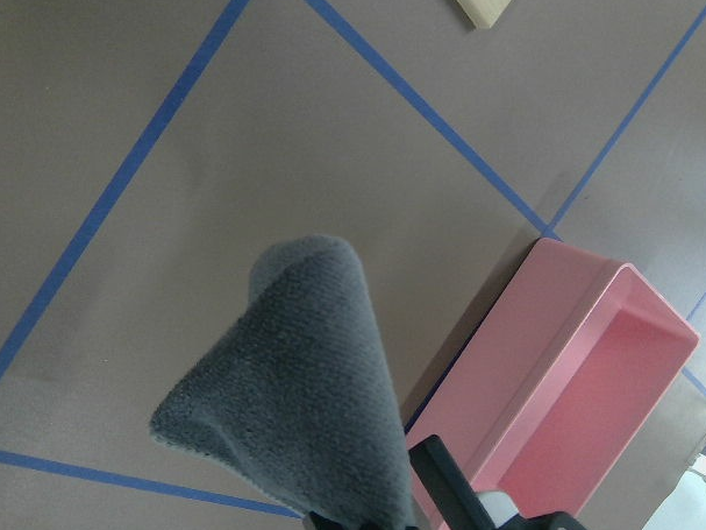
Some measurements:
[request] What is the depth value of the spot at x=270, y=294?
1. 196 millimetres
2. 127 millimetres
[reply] 1
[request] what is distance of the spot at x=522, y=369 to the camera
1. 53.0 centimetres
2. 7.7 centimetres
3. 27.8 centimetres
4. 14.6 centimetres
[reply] 1
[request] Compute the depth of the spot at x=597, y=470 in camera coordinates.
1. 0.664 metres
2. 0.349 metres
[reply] 1
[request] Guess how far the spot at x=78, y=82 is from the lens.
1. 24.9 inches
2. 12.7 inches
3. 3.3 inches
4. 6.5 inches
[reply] 2
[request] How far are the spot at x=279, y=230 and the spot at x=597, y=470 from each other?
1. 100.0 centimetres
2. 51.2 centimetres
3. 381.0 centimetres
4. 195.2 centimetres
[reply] 2
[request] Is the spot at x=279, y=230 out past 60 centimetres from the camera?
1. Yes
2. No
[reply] 2
